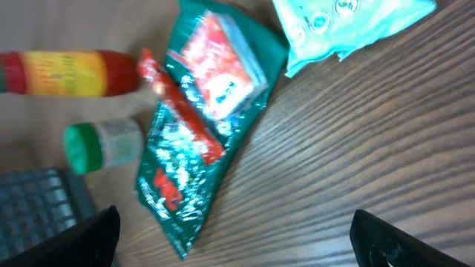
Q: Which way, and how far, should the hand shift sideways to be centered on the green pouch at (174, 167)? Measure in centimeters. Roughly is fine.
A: left: 8 cm
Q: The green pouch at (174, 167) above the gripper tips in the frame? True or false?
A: true
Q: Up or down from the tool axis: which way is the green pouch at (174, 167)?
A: down
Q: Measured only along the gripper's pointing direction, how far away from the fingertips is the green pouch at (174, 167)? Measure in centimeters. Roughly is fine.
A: around 18 cm
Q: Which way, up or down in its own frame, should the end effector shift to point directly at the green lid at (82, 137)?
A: down
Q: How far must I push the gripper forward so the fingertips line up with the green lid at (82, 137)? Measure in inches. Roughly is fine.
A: around 7 in
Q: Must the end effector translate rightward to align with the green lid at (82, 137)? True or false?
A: false
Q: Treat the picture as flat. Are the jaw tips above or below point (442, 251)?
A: above
